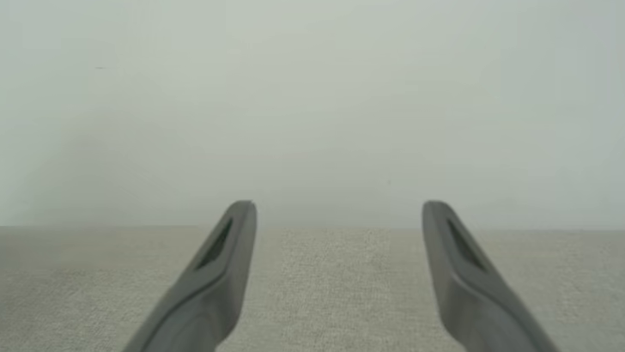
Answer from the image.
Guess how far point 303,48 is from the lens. The estimated depth of point 303,48 from the camera is 54.9 cm.
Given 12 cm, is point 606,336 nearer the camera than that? No.
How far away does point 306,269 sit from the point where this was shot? The z-distance from the camera to point 306,269 is 36.8 cm.
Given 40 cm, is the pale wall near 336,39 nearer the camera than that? No.
